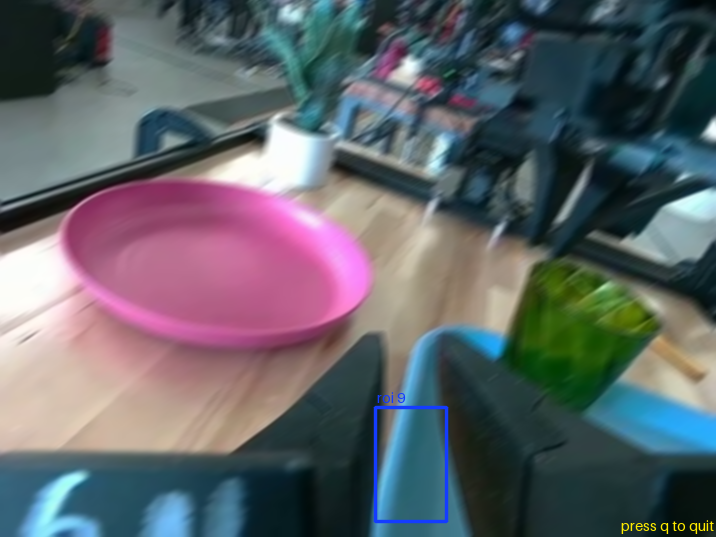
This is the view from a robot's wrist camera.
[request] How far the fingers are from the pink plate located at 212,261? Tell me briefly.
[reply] I estimate 36 centimeters.
